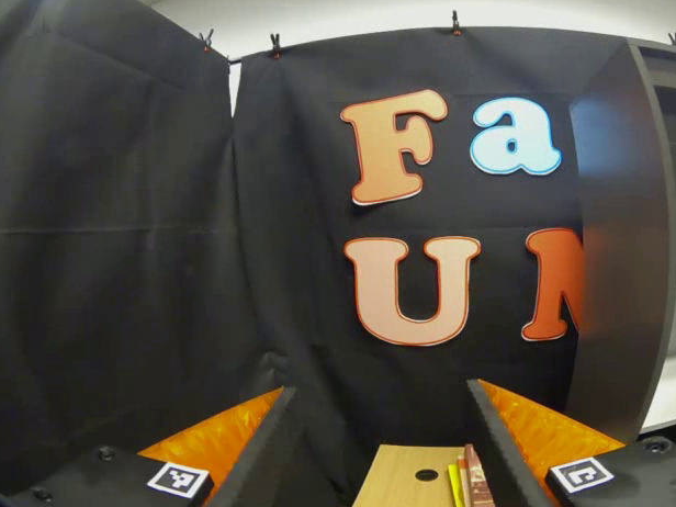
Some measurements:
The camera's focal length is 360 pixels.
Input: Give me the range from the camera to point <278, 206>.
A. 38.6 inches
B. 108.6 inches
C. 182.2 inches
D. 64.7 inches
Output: A
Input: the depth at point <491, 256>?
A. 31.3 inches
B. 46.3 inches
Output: A
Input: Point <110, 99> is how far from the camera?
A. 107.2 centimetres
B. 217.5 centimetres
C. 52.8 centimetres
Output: C
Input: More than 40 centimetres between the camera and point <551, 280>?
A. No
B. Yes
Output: B
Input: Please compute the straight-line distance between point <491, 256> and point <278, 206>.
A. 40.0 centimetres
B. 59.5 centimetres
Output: B
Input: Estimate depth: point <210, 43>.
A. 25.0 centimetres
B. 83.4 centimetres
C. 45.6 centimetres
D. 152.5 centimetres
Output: B
